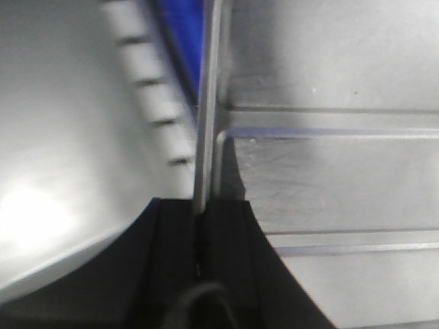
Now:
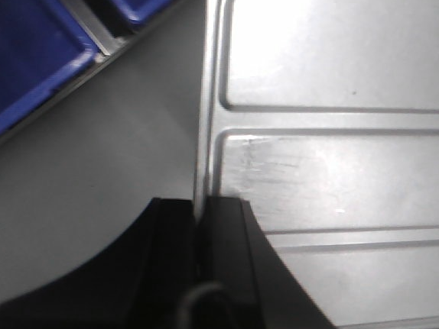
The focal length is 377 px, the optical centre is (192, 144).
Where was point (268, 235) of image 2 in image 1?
[268, 236]
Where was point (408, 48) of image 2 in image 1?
[412, 47]
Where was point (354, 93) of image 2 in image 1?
[355, 93]
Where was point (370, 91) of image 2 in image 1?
[374, 91]
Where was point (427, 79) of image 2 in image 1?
[432, 78]
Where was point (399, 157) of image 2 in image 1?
[404, 157]
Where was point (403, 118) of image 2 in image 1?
[408, 118]
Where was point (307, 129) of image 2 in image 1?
[310, 129]
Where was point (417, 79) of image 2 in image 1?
[421, 78]
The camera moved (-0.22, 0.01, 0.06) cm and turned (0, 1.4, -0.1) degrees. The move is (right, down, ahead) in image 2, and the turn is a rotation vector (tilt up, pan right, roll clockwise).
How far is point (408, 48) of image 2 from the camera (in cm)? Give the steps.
Same point in image 1: (412, 47)
Lens distortion: small
Without the rotation = (412, 47) rotated by (0, -1.4, 0.1) degrees = (400, 49)
Parallax in x = 400 − 408 = -8 px, too small to triangulate
Depth by eye ≈ 12.6 cm
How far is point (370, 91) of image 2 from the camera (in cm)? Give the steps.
Same point in image 1: (374, 91)
Lens distortion: small
Without the rotation = (374, 91) rotated by (0, -1.4, 0.1) degrees = (363, 92)
Parallax in x = 363 − 370 = -7 px, too small to triangulate
Depth by eye ≈ 12.8 cm
